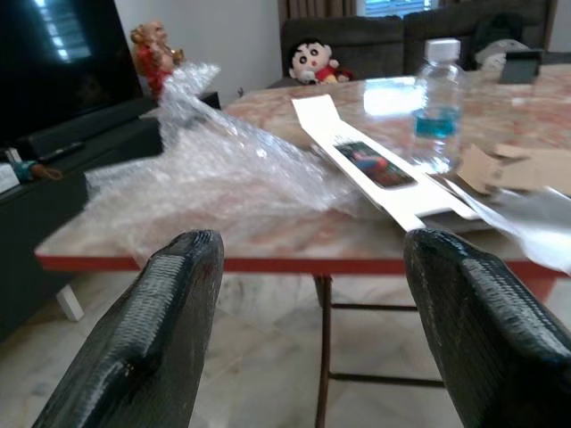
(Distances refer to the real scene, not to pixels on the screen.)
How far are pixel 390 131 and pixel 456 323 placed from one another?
1.809 feet

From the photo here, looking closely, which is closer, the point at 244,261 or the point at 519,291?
the point at 519,291

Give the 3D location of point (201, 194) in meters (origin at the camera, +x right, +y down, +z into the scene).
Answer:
(-0.089, -0.021, 0.367)

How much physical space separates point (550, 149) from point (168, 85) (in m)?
0.447

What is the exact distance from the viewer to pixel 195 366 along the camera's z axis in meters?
0.076

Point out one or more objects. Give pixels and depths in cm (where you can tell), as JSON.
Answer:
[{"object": "long white box", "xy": [375, 165], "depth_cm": 36.9}, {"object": "table", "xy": [268, 249], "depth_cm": 32.2}, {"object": "clear water bottle", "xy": [440, 106]}]

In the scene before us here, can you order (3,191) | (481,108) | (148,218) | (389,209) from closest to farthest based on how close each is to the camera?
1. (389,209)
2. (148,218)
3. (481,108)
4. (3,191)

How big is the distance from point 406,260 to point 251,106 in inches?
32.66

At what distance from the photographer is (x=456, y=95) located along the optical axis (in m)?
0.382

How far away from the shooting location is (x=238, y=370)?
1.064 metres

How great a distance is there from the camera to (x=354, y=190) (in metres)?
0.362

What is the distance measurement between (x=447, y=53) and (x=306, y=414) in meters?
0.869

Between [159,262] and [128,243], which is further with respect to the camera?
[128,243]

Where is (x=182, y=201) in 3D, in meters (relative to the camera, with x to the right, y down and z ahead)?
(-0.109, -0.014, 0.370)

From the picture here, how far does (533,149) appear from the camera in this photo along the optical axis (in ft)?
1.484

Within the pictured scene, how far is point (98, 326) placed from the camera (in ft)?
0.199

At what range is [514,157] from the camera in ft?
1.346

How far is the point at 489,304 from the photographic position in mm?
62
